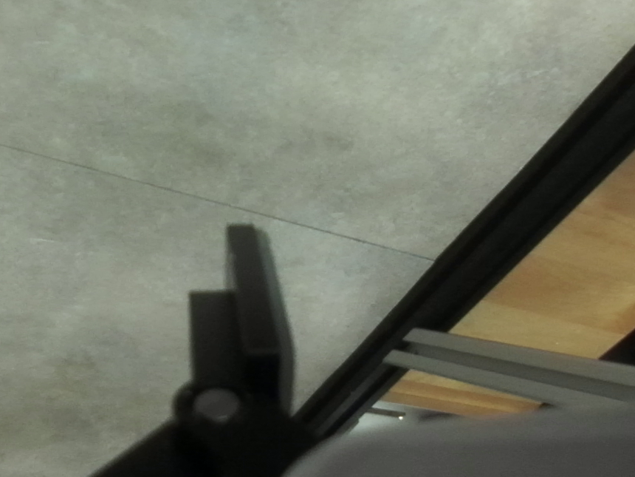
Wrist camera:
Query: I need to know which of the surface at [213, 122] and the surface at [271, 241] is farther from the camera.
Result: The surface at [271, 241].
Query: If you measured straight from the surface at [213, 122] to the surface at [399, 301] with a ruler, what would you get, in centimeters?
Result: 15.3 cm.
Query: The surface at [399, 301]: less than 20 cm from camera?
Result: Nope.
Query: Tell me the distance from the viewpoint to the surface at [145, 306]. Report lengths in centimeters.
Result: 37.2 cm.
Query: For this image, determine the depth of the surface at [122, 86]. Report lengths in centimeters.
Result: 28.4 cm.
